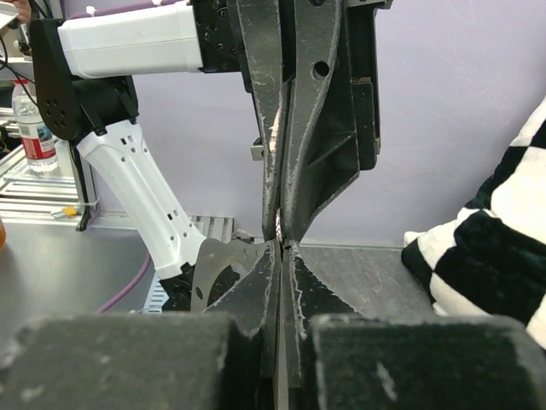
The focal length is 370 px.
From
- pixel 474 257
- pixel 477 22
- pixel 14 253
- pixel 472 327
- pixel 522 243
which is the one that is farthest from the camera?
pixel 14 253

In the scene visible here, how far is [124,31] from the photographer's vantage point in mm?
336

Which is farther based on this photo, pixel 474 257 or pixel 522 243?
pixel 474 257

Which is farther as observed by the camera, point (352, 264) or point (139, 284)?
point (352, 264)

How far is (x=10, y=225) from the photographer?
2.379 ft

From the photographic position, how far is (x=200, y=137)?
2.382 ft

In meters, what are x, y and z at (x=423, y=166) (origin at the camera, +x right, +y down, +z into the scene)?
(0.320, -0.082, 0.770)

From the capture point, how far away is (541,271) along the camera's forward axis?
0.496m

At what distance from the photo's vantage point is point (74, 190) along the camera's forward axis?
85.0cm

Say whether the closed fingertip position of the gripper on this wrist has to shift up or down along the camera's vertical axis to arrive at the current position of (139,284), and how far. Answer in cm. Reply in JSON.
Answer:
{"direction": "down", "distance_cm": 11.7}

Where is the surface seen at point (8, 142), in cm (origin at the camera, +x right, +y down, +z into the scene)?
(-76.0, -18.0, 108.0)

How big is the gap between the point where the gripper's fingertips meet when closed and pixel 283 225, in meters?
0.011

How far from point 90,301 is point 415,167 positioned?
25.94 inches

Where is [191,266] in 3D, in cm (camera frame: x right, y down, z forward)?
(-10.1, 7.6, 46.1)

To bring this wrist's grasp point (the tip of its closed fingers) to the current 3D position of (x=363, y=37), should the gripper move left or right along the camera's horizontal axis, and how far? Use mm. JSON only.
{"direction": "right", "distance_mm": 44}

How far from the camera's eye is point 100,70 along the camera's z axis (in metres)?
0.374

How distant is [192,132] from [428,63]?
458 millimetres

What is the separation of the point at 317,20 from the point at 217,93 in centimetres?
54.2

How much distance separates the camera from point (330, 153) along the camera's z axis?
0.617 ft

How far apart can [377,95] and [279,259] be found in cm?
12.2

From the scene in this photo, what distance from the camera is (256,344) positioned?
42 mm

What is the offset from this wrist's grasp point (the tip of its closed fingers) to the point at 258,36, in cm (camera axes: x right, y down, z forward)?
(-1.1, -9.8, 2.7)

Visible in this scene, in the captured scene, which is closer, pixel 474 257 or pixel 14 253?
pixel 474 257

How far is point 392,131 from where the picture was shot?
72.7 centimetres

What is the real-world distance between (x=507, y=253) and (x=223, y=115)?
20.89 inches

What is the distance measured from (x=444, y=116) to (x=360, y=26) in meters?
0.606

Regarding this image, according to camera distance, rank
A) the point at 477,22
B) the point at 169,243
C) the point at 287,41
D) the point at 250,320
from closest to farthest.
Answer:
the point at 250,320, the point at 287,41, the point at 169,243, the point at 477,22
